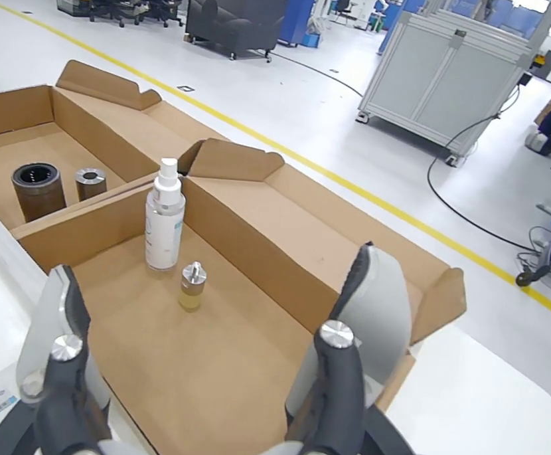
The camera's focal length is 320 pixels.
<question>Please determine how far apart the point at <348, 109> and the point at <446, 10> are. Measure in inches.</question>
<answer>About 41.2 in</answer>
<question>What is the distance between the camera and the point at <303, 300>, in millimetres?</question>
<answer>About 356 mm</answer>
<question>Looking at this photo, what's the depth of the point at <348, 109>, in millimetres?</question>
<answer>About 3411 mm</answer>
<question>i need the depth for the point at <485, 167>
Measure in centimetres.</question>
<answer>About 312.5 cm</answer>
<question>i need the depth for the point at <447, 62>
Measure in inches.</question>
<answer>About 106.7 in</answer>
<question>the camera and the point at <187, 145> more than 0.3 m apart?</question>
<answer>Yes</answer>
